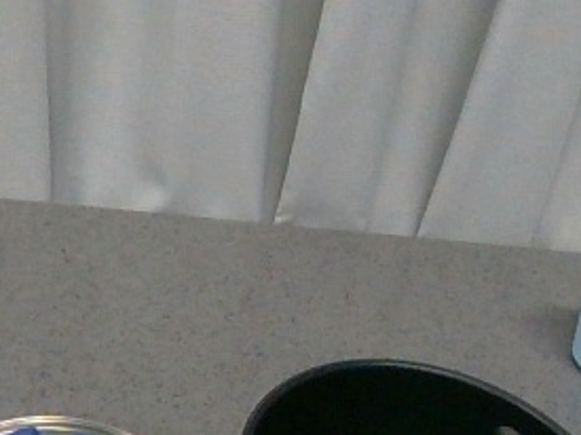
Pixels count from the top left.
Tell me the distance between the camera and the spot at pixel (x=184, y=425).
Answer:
Approx. 50.2 cm
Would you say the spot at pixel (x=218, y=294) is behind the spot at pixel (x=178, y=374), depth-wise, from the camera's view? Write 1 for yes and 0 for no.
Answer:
1
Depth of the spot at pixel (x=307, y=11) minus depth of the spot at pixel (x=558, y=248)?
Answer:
Approx. -11.3 cm
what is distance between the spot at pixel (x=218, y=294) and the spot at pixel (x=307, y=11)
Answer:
Approx. 22.8 cm
